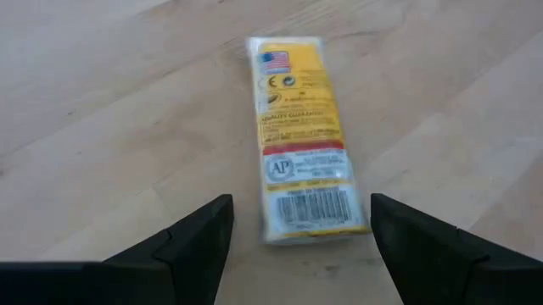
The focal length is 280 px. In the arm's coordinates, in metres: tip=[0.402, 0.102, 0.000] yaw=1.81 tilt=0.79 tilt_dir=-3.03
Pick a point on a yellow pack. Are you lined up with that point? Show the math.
Yellow pack: pixel (303, 139)
Spot straight below the gripper: (299, 203)
Error right in the picture ≈ -0.002 m
Error up in the picture ≈ 0.018 m
Picture right, in the arm's axes = (cos(yaw), sin(yaw)) = (cos(1.81), sin(1.81)) = (-0.237, 0.972)
Picture up, in the arm's axes = (-sin(yaw), cos(yaw)) = (-0.972, -0.237)
Move = error right × picture right + error up × picture up = -0.002 × (-0.237, 0.972) + 0.018 × (-0.972, -0.237) = (-0.017, -0.006) m
Goal = tip + move = (0.402, 0.102) + (-0.017, -0.006) = (0.385, 0.096) m
Distance to move = √((-0.017)² + (-0.006)²) = 0.018 m
Lined up (within 0.02 m)? 0.018 < 0.02, so yes
